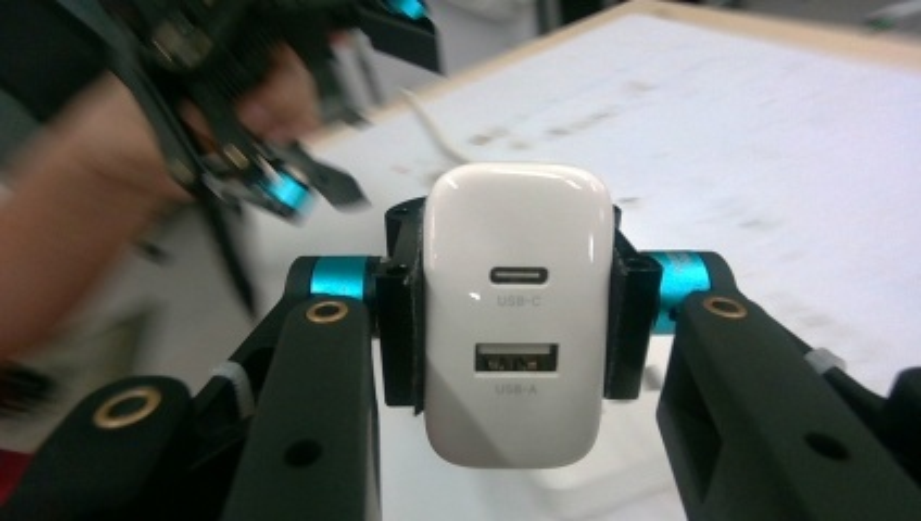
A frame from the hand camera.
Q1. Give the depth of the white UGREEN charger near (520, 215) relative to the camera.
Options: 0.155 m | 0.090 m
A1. 0.090 m

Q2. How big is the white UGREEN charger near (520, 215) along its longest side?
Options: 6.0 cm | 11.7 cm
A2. 6.0 cm

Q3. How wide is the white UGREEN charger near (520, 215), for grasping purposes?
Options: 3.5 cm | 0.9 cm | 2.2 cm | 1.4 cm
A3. 3.5 cm

